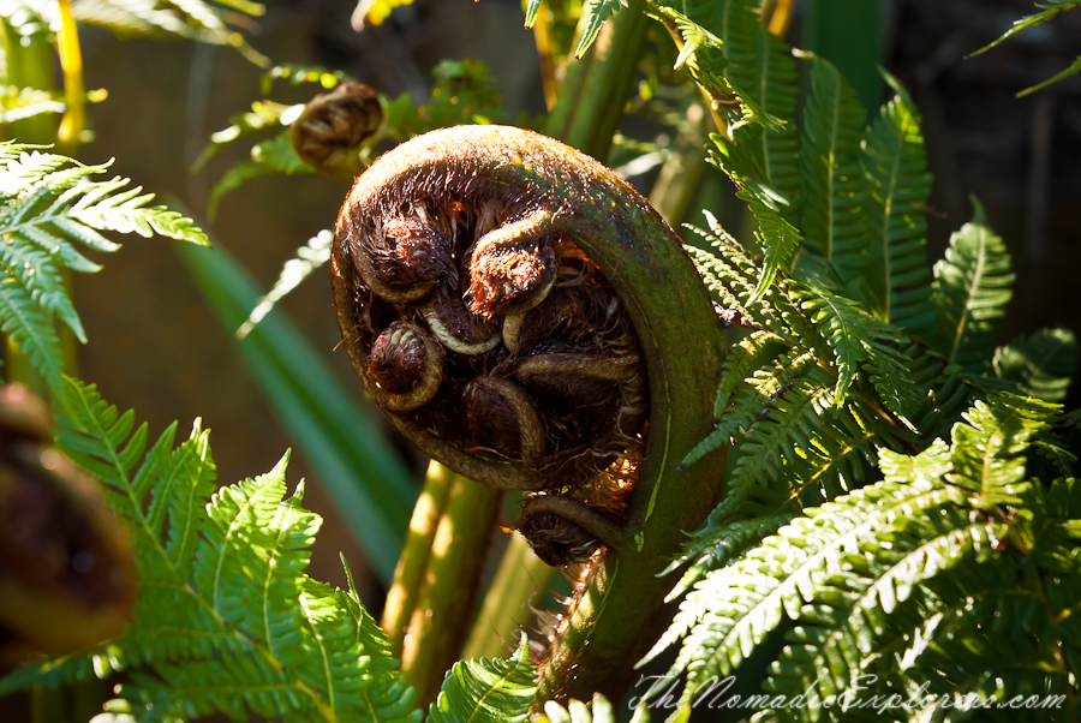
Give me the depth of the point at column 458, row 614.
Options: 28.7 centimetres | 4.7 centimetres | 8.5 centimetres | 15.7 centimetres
28.7 centimetres
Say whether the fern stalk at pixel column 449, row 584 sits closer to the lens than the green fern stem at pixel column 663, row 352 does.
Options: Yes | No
No
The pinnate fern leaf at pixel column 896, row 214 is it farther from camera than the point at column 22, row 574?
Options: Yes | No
Yes
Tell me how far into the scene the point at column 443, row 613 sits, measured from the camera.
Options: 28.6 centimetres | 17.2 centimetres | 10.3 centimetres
28.6 centimetres
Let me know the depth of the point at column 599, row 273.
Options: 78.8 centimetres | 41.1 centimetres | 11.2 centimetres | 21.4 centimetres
21.4 centimetres
